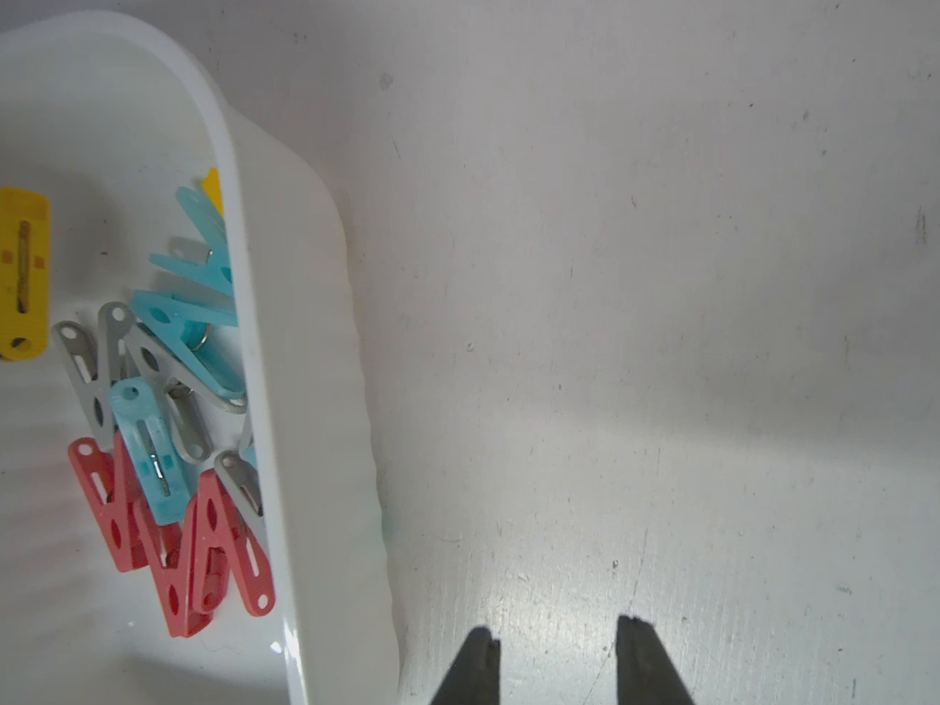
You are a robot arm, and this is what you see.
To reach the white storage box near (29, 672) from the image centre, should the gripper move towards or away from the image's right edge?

Away from

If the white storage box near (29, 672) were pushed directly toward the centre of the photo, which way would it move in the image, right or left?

Right

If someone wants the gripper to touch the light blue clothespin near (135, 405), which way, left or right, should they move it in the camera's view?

Left

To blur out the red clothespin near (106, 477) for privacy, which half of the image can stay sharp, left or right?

Right

